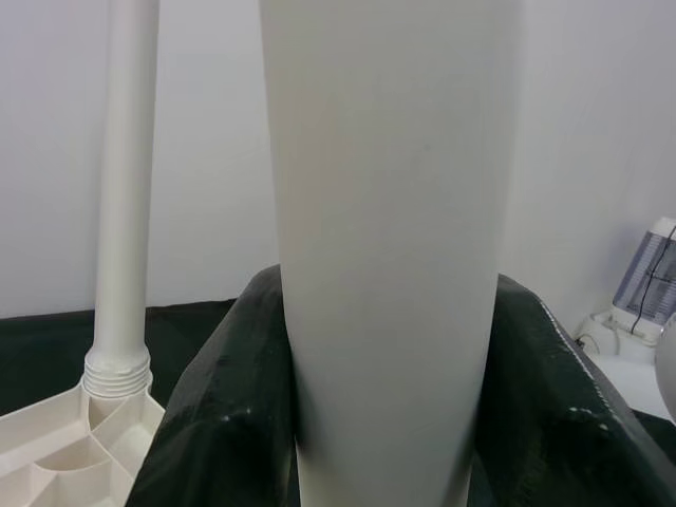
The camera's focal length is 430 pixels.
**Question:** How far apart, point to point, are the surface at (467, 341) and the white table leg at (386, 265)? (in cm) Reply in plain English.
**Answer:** The straight-line distance between the surface at (467, 341) and the white table leg at (386, 265) is 1.7 centimeters.

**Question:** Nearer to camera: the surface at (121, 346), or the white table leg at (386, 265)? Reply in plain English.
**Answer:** Between the surface at (121, 346) and the white table leg at (386, 265), the one closer to the camera is the white table leg at (386, 265).

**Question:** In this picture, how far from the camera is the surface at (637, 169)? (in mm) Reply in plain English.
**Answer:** The distance from the camera to the surface at (637, 169) is 892 millimeters.

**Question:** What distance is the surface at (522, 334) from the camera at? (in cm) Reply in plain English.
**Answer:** The depth of the surface at (522, 334) is 6.3 centimeters.

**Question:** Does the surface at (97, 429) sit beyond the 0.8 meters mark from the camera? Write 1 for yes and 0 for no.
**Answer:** 0

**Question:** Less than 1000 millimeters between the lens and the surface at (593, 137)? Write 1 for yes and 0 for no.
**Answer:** 1

